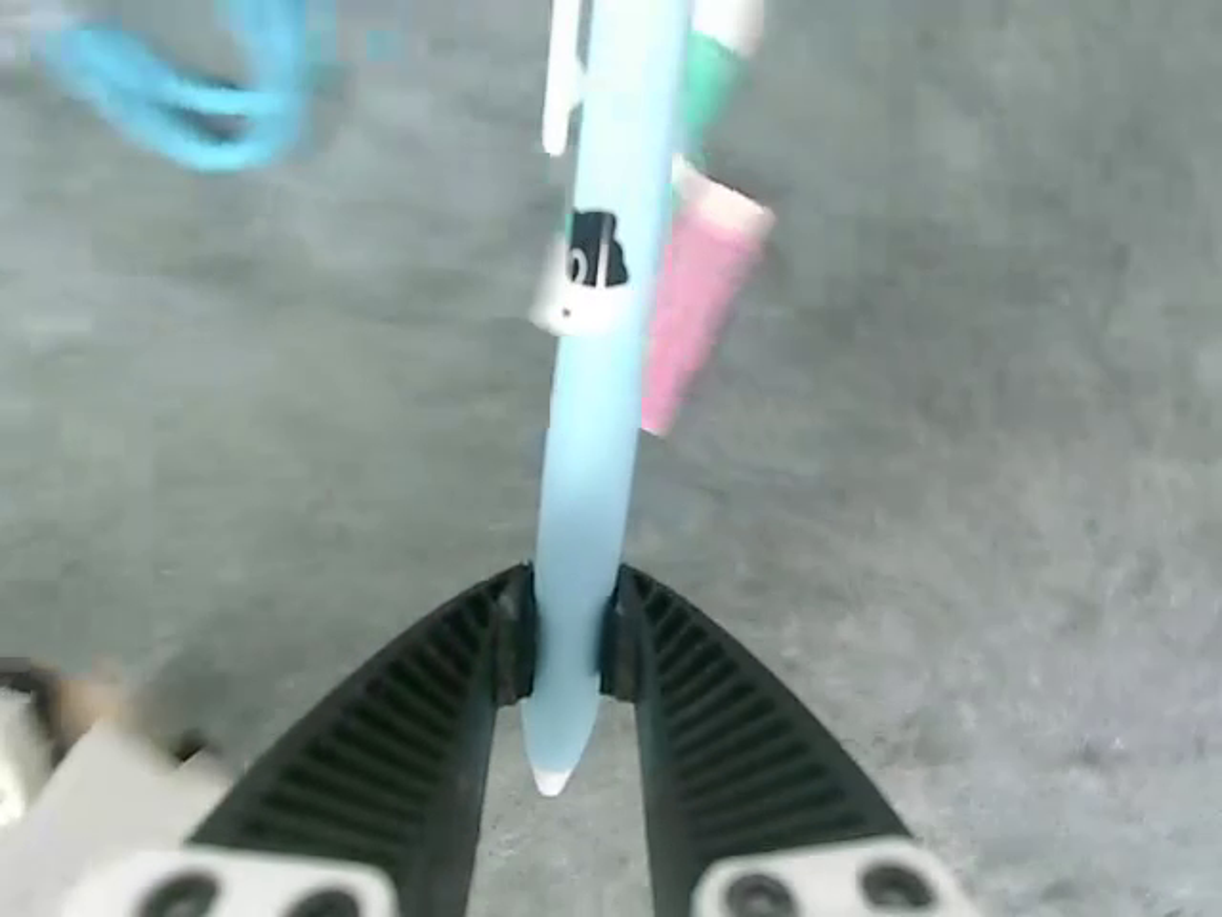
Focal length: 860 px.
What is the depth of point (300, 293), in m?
0.202
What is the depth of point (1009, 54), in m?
0.201
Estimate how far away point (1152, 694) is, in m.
0.270
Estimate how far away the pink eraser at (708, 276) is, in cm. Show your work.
True span ≈ 6.1 cm
Edges: (670, 428), (731, 189)
Span in pixels = √((731 − 670)² + (428 − 189)²) = 247 px
Depth = focal length × true span / span in pixels = 860 × 6.1 / 247 = 21.2 cm
